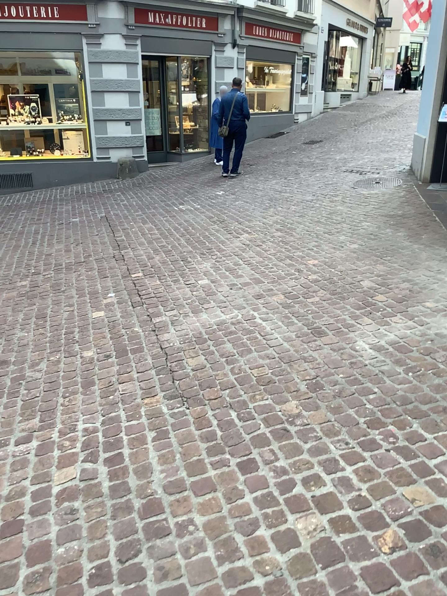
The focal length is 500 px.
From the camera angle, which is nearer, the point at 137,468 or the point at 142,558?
the point at 142,558

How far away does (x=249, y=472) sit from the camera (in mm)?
2051

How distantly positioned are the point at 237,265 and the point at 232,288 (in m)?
0.57

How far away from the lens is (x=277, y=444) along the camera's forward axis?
219cm

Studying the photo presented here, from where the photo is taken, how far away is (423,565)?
1582mm

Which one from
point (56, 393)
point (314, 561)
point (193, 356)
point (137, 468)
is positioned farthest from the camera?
point (193, 356)

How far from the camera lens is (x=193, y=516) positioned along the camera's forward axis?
1870mm

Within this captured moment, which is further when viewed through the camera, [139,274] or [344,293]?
[139,274]

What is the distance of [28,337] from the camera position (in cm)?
364

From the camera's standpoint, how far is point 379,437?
7.09ft

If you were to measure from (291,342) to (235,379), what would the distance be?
521 millimetres

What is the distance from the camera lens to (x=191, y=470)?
2105 mm

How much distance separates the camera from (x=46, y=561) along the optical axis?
178cm

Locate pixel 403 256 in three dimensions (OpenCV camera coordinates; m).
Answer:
(1.60, -0.31, 4.40)

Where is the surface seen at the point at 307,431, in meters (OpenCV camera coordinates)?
(0.39, 0.63, 2.26)

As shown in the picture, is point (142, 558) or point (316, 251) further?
point (316, 251)

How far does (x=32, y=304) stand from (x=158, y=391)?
2044 millimetres

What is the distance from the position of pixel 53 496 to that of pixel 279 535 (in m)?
0.96

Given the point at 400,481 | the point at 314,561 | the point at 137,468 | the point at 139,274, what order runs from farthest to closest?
the point at 139,274, the point at 137,468, the point at 400,481, the point at 314,561

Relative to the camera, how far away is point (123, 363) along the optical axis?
10.1ft

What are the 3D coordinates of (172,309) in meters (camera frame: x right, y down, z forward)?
(-0.38, 0.14, 3.77)

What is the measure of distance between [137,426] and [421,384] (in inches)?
57.0

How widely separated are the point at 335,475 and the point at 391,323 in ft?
4.81
